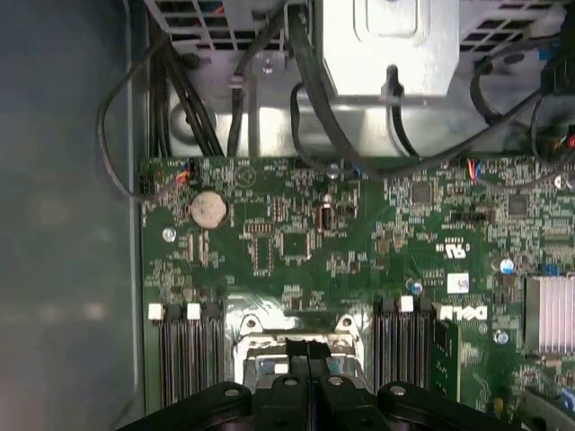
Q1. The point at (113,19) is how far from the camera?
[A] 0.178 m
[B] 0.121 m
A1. A

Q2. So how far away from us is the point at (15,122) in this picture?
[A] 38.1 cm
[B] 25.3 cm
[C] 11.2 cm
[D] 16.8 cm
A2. C

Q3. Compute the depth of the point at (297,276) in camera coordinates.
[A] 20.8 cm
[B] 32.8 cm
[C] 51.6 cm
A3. A

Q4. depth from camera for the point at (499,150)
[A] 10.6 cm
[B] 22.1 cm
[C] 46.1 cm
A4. B

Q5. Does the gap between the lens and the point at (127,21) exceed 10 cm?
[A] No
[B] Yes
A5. B

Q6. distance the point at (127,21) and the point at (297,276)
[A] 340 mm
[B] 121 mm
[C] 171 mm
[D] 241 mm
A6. C

